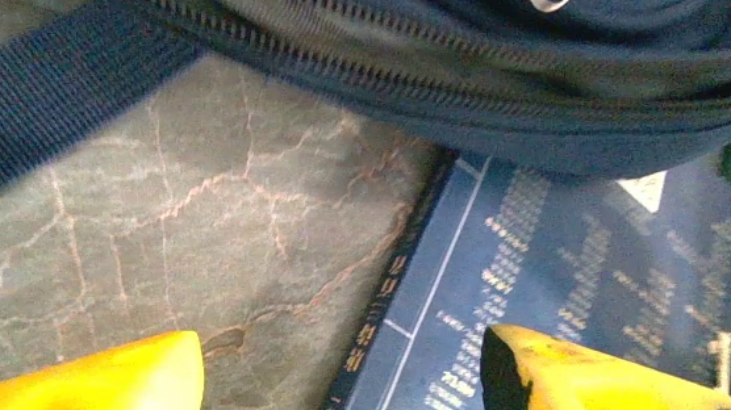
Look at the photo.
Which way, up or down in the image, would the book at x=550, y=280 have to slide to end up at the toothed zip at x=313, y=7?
up
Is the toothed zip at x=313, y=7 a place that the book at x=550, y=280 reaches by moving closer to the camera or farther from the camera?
closer
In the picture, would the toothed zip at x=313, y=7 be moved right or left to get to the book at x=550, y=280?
right
